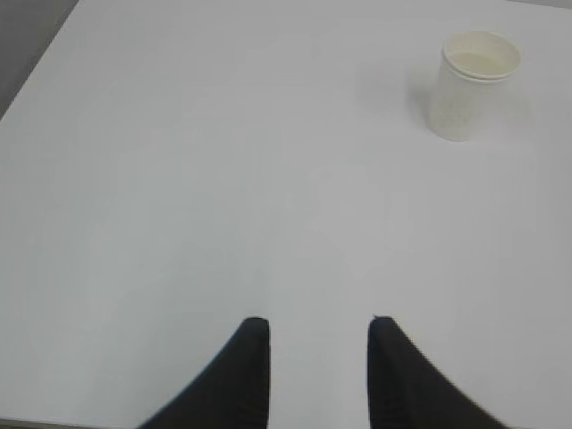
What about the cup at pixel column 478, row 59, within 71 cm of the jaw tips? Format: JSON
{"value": true}
